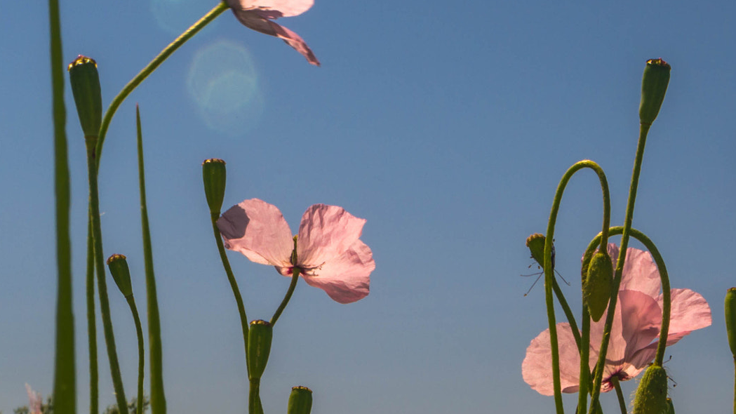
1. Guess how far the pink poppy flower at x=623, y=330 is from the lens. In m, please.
0.358 m
